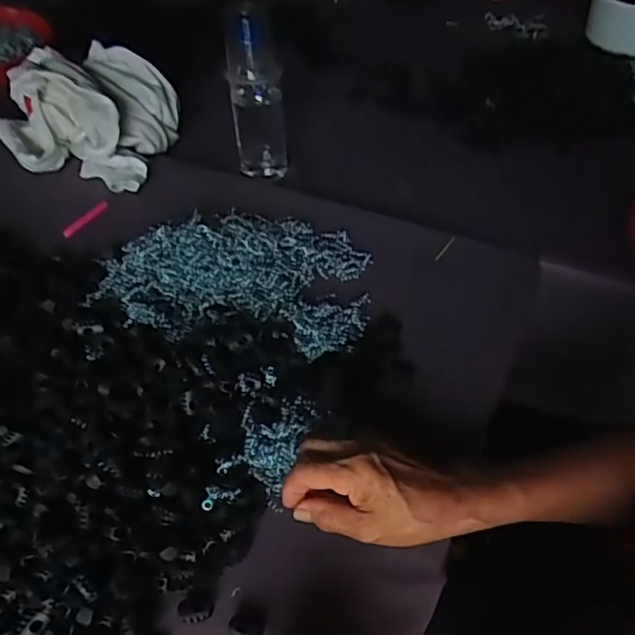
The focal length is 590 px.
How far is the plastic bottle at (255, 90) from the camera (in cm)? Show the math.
Opposite edges: (248, 1), (261, 177)
Real size ≈ 20.3 cm
Size in the image = √((261 − 248)² + (177 − 1)²) = 176 px
Distance = focal length × real size ÷ size in the image = 590 × 20.3 ÷ 176 = 68.1 cm
